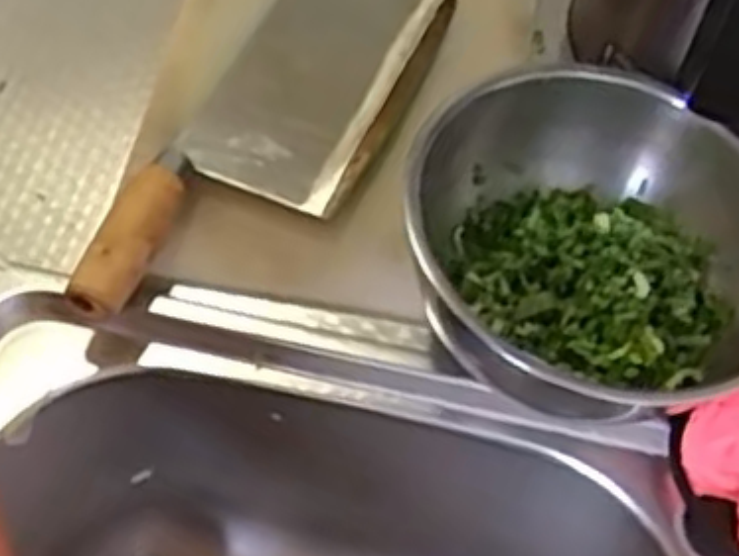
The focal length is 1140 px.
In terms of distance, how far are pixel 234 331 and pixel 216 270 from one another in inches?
1.45

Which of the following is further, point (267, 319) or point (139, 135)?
point (139, 135)

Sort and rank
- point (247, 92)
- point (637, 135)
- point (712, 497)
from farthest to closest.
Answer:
point (247, 92) > point (637, 135) > point (712, 497)

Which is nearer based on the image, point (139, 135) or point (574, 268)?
point (574, 268)

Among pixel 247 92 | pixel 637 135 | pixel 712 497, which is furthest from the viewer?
pixel 247 92

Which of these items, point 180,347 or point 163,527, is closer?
point 180,347

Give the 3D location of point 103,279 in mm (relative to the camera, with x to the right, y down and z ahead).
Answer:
(-120, 1, 508)

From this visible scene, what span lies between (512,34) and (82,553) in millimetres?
374

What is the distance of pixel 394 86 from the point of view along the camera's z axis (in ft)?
2.015

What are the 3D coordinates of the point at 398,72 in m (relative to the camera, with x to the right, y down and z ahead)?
(0.015, -0.110, 0.622)

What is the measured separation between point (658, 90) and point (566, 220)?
72mm

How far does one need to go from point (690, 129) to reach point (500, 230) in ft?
0.319

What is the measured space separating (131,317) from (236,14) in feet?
0.683

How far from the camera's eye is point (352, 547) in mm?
637

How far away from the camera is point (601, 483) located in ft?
1.702

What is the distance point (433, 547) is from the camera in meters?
0.625

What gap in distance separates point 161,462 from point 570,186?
26.2 centimetres

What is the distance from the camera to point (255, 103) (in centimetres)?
60.6

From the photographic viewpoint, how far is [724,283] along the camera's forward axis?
544 mm

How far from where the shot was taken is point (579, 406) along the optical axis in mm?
476

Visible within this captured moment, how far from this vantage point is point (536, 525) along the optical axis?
0.564m

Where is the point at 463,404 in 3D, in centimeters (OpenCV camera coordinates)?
(4.3, 5.8, 52.6)

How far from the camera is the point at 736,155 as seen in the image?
527 millimetres
